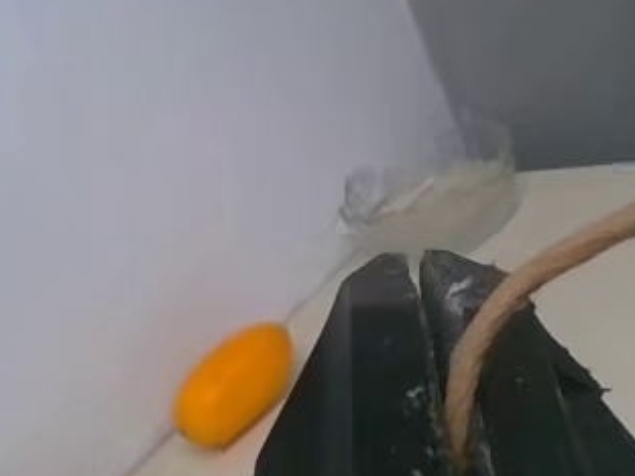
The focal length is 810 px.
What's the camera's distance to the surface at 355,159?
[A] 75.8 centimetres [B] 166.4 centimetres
A
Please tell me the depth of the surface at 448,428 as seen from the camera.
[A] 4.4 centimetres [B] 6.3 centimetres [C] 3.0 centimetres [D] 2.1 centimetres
B
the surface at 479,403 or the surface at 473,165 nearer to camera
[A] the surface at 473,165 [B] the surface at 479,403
B
